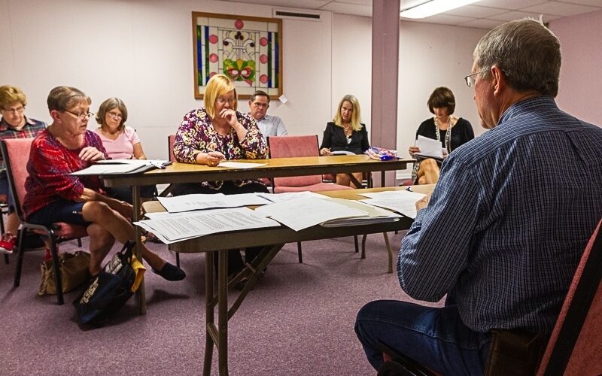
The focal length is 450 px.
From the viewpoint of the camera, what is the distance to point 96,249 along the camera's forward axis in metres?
2.50

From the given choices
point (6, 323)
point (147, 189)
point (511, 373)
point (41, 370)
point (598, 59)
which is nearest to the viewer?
point (511, 373)

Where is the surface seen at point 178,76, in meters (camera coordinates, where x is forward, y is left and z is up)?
(5.56, 1.52, 1.39)

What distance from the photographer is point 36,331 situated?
2092 mm

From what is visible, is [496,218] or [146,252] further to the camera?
[146,252]

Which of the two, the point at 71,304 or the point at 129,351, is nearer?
the point at 129,351

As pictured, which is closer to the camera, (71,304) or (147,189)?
(71,304)

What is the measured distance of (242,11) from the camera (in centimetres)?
568

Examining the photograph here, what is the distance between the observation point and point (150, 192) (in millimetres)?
3711

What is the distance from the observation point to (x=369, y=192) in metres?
1.67

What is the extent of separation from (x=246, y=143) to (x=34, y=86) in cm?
348

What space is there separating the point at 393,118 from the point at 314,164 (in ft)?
6.17

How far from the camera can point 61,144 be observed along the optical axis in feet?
8.00

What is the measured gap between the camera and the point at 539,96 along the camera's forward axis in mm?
902

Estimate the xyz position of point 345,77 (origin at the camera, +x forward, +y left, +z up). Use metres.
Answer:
(6.49, -0.65, 1.61)

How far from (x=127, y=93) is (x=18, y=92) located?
6.10 feet

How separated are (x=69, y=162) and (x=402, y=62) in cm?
553

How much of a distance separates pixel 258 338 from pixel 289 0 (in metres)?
4.69

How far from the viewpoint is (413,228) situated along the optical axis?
37.5 inches

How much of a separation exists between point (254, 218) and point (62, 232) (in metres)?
1.68

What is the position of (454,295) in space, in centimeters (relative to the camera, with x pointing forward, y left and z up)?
(102, -35, -25)

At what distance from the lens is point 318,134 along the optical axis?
21.2 ft

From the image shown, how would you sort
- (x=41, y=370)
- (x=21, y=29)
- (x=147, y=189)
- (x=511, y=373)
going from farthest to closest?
(x=21, y=29), (x=147, y=189), (x=41, y=370), (x=511, y=373)
